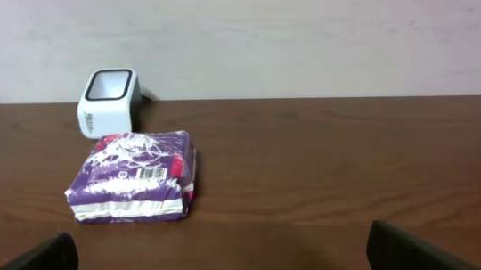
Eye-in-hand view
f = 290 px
1. Which vertical edge of the frame is not the closest one to the barcode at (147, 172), right or left?
right
2. To line up the gripper with the barcode, which way, left or right, should the gripper be moved in the camera's view?
left
3. Left or right: which direction should I push the purple packet at (131, 187) to close its gap with the photo's centre line?
right
